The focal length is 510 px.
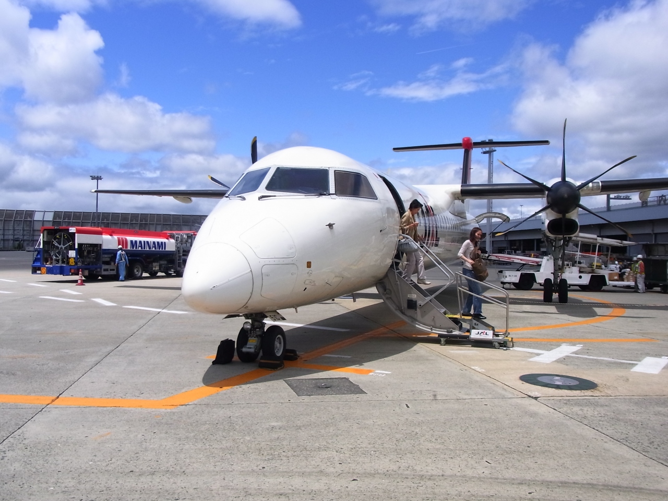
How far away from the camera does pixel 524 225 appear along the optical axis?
71188 mm

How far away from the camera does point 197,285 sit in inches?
221

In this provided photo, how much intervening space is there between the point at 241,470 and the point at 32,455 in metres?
1.66

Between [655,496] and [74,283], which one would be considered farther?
[74,283]

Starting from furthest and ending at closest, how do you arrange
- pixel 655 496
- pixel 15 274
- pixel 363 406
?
pixel 15 274 → pixel 363 406 → pixel 655 496

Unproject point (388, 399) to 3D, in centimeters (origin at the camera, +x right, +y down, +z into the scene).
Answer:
(58, 159, 548)

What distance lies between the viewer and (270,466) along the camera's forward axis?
148 inches

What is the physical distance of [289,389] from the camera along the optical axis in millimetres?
5879

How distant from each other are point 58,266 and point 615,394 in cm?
2300

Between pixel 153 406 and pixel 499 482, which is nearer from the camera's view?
pixel 499 482

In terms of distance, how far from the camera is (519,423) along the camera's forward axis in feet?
15.4

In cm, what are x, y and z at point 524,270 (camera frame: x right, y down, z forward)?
(858, 90, 2308)

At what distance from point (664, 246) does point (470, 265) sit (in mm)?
29199

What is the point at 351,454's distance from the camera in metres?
3.98

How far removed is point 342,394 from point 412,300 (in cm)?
350

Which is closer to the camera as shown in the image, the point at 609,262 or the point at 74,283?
the point at 74,283

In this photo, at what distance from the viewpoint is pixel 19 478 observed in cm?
351

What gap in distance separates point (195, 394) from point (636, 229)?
54481mm

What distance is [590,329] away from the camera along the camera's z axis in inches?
426

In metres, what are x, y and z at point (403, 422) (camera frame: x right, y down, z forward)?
(0.64, 1.59, 4.74)

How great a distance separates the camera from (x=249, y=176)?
24.7 feet

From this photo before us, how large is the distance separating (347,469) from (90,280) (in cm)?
2455

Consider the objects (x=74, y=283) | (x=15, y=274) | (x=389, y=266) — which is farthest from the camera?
(x=15, y=274)
